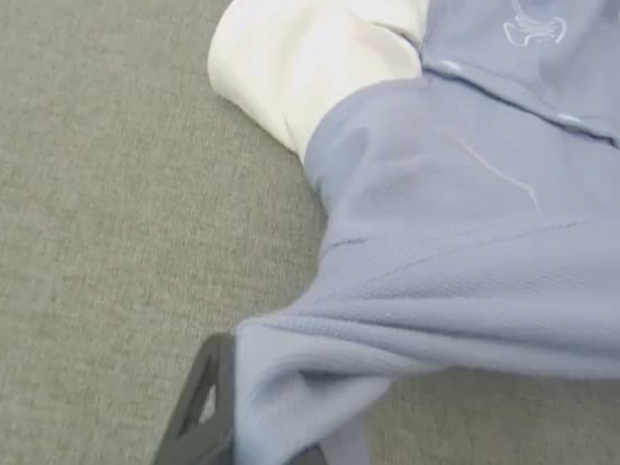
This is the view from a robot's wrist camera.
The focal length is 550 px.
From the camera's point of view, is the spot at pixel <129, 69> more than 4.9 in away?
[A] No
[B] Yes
[B] Yes
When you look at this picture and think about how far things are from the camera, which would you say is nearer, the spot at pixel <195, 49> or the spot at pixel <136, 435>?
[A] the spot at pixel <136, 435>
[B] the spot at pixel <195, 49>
[A] the spot at pixel <136, 435>
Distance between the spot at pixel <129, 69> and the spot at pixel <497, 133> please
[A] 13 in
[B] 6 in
[B] 6 in
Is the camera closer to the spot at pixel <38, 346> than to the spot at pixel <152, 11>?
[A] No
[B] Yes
[B] Yes
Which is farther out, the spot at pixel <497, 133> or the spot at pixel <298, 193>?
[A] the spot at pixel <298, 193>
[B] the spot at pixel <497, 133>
[B] the spot at pixel <497, 133>
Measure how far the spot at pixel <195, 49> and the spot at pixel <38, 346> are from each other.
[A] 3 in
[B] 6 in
[B] 6 in
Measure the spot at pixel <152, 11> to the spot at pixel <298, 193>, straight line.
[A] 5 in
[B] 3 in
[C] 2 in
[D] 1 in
[A] 5 in
